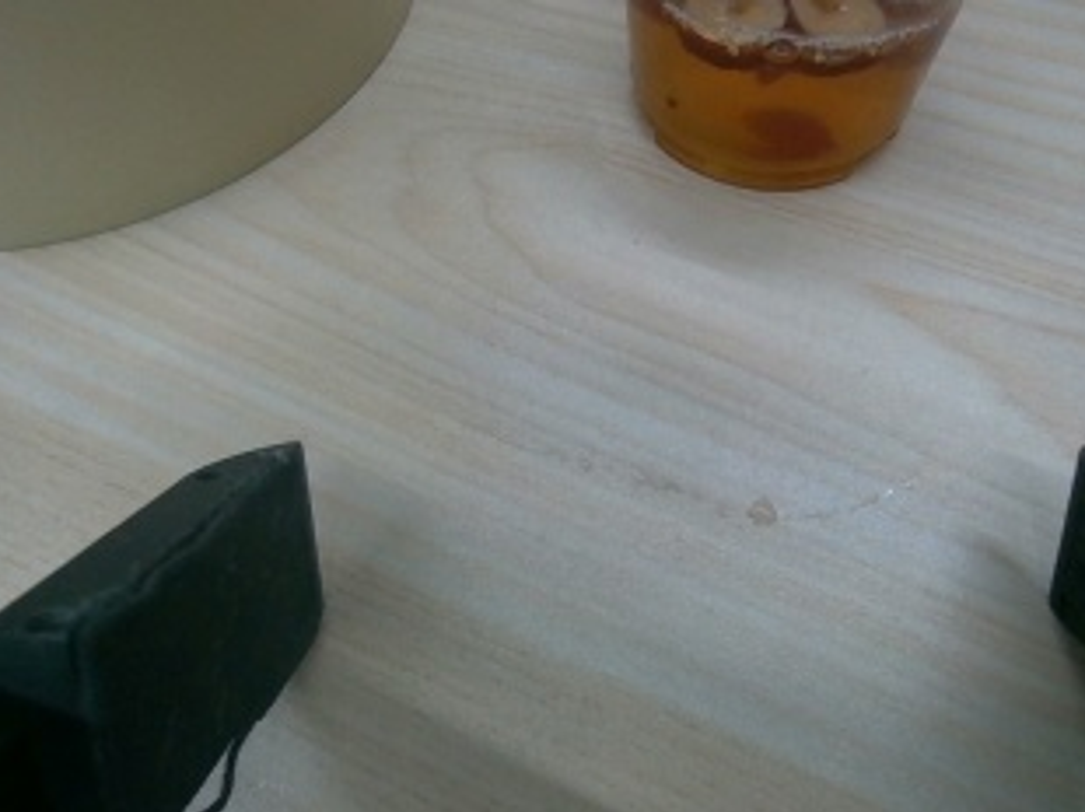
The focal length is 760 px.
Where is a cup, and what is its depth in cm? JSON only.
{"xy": [778, 78], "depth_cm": 10.7}
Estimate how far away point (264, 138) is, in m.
0.126
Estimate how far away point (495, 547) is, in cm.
9.9
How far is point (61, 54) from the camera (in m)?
0.100
